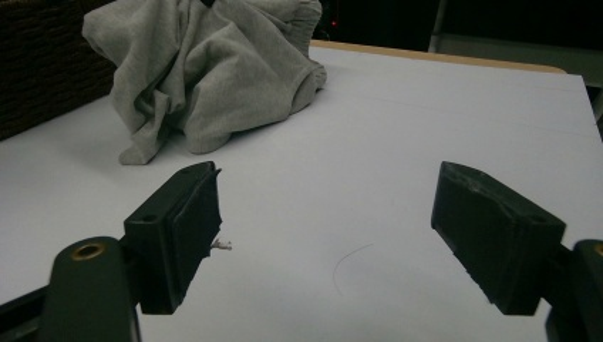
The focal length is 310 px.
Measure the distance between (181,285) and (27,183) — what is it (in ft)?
0.929

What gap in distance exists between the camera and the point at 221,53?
291 millimetres

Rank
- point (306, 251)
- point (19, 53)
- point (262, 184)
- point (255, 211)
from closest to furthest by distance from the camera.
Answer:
1. point (306, 251)
2. point (255, 211)
3. point (262, 184)
4. point (19, 53)

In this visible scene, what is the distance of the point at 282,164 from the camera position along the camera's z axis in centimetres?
27.0

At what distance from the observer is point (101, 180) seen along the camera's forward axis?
264mm

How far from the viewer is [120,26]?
0.261 metres

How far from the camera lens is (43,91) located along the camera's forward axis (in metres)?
0.340

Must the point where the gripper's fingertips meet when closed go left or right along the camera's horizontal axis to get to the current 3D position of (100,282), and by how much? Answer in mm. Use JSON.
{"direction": "left", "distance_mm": 44}

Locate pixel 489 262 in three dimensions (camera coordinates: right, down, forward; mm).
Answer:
(47, 23, 76)

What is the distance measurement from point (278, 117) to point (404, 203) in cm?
15.2

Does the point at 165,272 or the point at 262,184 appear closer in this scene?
the point at 165,272

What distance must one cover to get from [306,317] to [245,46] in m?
0.256

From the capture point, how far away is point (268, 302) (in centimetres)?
17.1

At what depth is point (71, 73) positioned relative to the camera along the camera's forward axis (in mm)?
359

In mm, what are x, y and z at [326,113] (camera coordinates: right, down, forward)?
(28, -62, 337)

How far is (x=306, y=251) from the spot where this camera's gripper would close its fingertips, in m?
0.096

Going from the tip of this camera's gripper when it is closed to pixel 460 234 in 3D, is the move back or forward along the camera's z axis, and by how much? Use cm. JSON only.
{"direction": "back", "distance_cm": 2.6}

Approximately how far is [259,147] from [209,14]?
139 mm

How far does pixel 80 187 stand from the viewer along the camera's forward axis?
25.7 centimetres

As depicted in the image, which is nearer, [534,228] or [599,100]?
[534,228]

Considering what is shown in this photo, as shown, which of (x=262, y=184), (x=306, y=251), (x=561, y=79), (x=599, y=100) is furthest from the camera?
(x=599, y=100)

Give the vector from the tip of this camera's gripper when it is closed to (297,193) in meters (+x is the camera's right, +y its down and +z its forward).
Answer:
(-0.011, 0.011, 0.128)

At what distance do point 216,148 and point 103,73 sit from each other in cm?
22.0

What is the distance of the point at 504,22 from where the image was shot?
1.443 metres

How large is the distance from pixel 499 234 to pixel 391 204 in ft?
0.509

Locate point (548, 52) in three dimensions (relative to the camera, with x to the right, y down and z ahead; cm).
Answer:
(114.9, -55.1, 142.6)

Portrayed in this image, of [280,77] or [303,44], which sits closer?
[280,77]
